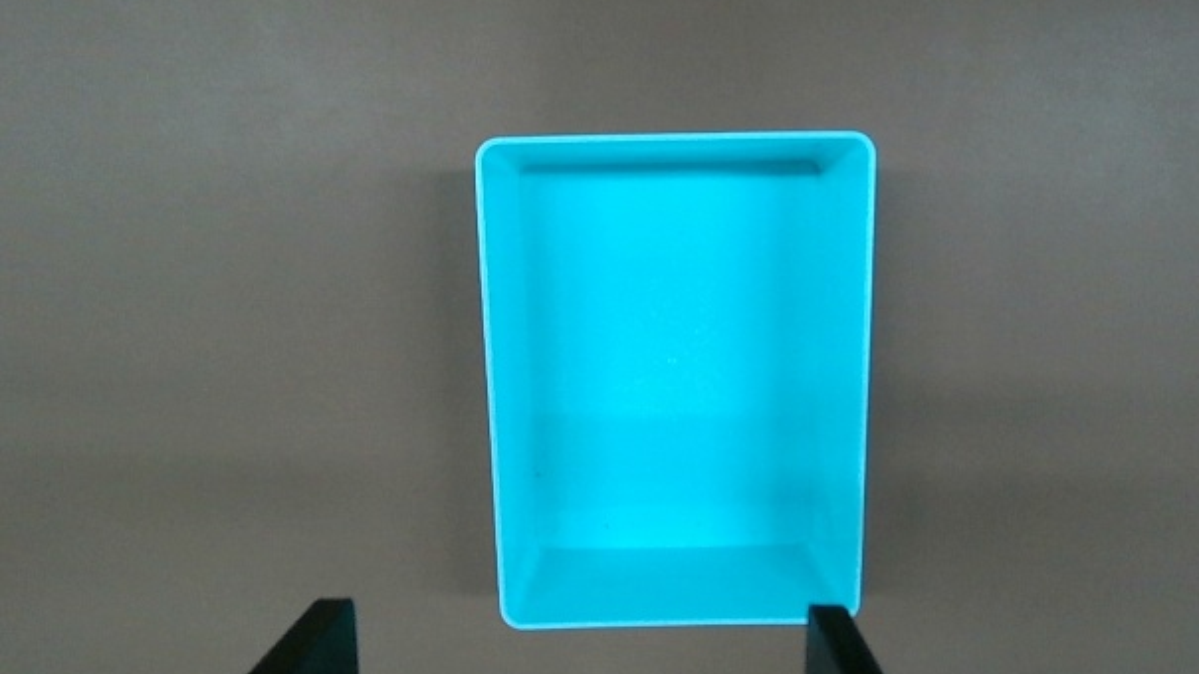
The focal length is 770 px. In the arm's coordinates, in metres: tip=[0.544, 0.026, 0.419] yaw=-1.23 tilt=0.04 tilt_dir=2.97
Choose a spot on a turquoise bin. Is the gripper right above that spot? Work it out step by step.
Turquoise bin: pixel (676, 280)
Where the gripper would land: (629, 340)
Offset right in the image: about 0.036 m
Offset up in the image: about 0.044 m
Image right, in the arm's axes = (cos(yaw), sin(yaw)) = (cos(-1.23), sin(-1.23)) = (0.334, -0.942)
Image up, in the arm's axes = (-sin(yaw), cos(yaw)) = (0.942, 0.334)
Move = offset right * image right + offset up * image up = 0.036 * (0.334, -0.942) + 0.044 * (0.942, 0.334) = (0.053, -0.019) m
New position = tip + move = (0.544, 0.026) + (0.053, -0.019) = (0.597, 0.007) m
Length of the move = sqrt(0.053^2 + (-0.019)^2) = 0.056 m
Lined up (within 0.02 m)? 0.056 >= 0.02, so no
